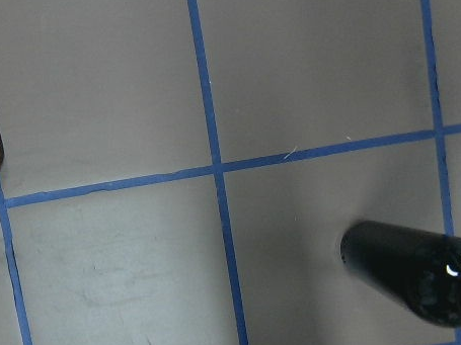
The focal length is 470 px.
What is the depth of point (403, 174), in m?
0.51
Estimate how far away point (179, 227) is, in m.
0.51
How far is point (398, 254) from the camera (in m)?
0.39
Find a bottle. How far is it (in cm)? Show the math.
Location: (439, 275)
Endpoints: (412, 310), (436, 234)
Size in the image = √((436 - 412)² + (310 - 234)²) = 80 px
Physical size ≈ 6.3 cm
Depth = focal length × physical size / size in the image = 470 × 6.3 / 80 = 37.0 cm
